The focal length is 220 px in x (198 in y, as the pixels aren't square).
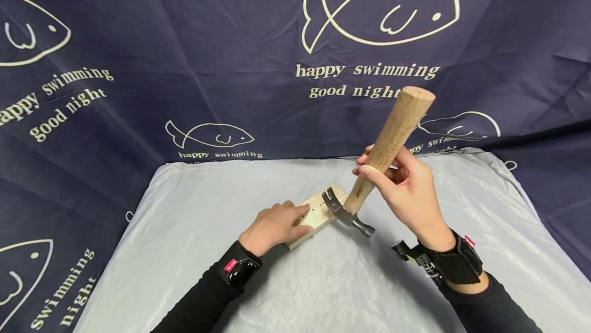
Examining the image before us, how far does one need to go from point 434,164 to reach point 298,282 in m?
0.538

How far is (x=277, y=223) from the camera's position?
40.0 centimetres

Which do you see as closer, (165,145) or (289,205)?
(289,205)

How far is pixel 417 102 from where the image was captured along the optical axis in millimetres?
223

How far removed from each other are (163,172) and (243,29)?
20.88 inches

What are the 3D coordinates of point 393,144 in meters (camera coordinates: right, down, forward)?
(0.119, -0.031, 0.272)

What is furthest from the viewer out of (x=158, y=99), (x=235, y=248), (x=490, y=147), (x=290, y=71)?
(x=490, y=147)

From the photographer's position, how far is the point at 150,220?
0.562 metres

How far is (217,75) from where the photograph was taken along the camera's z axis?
415 millimetres

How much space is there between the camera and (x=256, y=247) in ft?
1.167

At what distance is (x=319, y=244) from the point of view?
50.7 centimetres

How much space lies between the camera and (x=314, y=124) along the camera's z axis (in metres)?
0.516

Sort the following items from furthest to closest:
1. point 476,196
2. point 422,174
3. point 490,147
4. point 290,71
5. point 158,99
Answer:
point 490,147 → point 476,196 → point 158,99 → point 290,71 → point 422,174

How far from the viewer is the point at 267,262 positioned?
1.580 ft

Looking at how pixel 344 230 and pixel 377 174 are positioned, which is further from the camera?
pixel 344 230

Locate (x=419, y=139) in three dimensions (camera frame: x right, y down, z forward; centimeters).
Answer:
(34.4, -8.3, 61.1)

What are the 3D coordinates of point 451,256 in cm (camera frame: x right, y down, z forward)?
(19.1, 12.6, 27.0)

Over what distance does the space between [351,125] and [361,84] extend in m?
0.110

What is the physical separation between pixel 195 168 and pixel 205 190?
0.348ft

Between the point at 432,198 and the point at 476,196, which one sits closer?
the point at 432,198

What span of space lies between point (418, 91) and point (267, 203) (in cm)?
46.3

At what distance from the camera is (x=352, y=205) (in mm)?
408

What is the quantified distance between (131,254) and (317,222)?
441 millimetres
